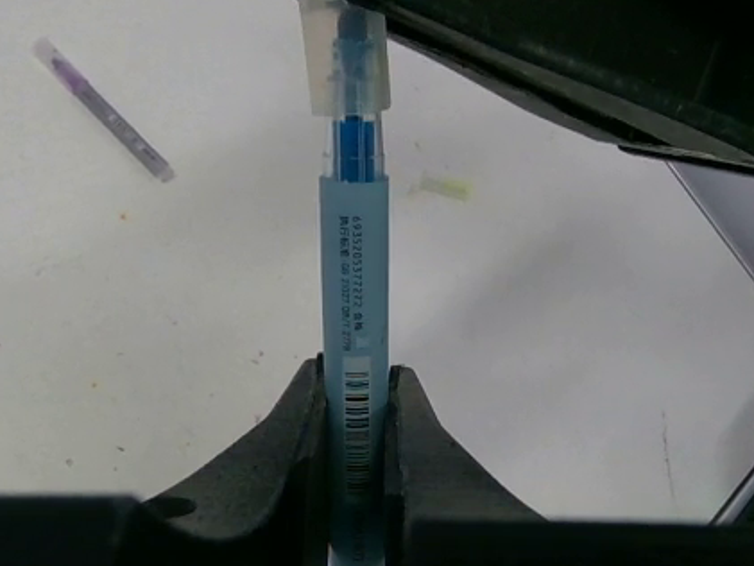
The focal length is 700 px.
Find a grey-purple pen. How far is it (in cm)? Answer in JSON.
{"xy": [104, 110], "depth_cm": 45.5}
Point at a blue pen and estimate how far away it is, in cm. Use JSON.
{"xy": [357, 265], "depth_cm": 10.8}
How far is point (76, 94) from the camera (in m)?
0.453
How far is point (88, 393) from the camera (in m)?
0.383
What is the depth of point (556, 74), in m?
0.107
